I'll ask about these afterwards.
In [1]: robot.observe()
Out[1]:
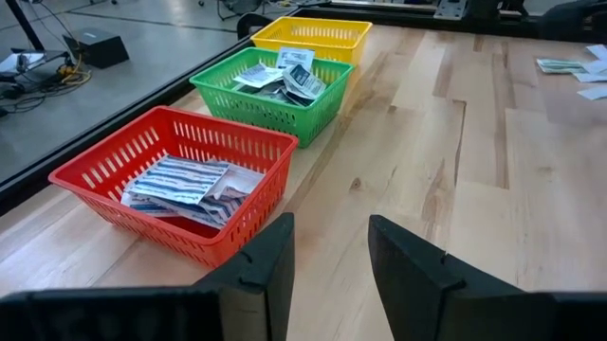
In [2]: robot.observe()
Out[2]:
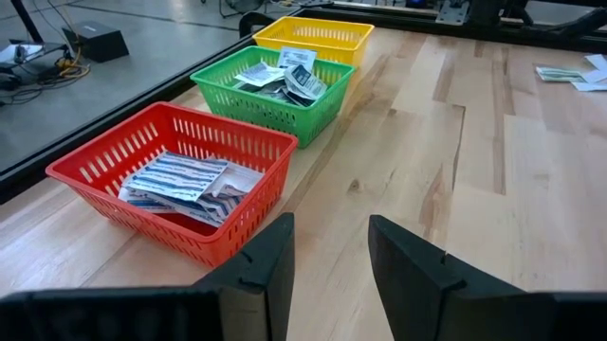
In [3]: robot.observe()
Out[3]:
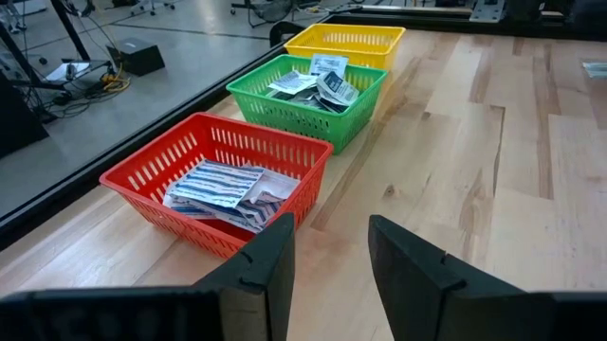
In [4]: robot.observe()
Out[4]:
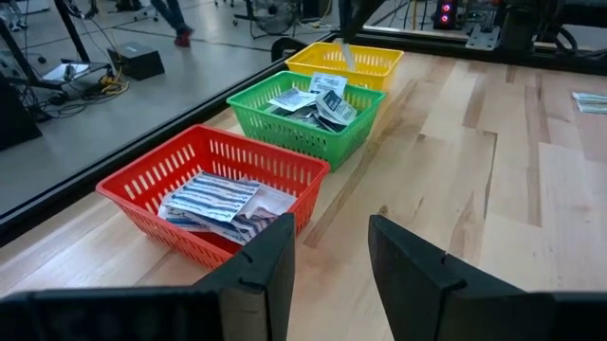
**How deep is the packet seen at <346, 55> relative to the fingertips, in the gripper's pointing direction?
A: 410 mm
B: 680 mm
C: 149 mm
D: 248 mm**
A: 410 mm

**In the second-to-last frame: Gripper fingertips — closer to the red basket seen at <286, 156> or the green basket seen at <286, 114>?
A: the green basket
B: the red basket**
B: the red basket

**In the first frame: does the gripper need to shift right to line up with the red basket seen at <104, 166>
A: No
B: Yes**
A: No

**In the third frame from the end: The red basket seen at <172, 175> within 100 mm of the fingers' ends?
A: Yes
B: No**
B: No

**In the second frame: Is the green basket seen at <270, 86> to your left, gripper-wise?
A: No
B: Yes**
B: Yes

